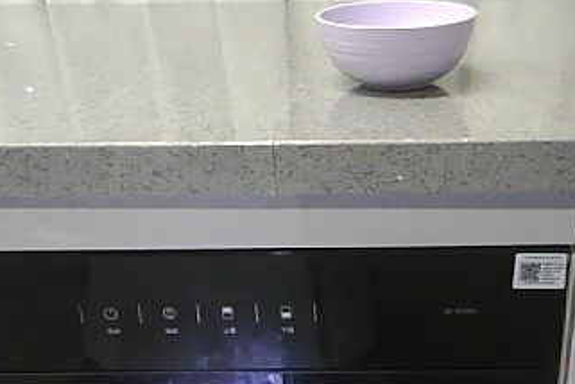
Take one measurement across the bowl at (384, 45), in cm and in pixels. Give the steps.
Actual size ~ 11.6 cm
Edge pixels: (325, 45), (466, 45)
Apparent size = 466 - 325 = 141 px
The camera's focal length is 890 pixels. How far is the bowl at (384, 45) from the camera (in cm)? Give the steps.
Distance = focal length * actual size / apparent size = 890 * 11.6 / 141 = 73.2 cm
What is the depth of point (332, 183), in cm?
64.5
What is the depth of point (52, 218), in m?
0.684
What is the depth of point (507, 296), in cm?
70.6
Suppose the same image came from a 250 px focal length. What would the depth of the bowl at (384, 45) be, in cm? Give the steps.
Distance = focal length * actual size / apparent size = 250 * 11.6 / 141 = 20.6 cm
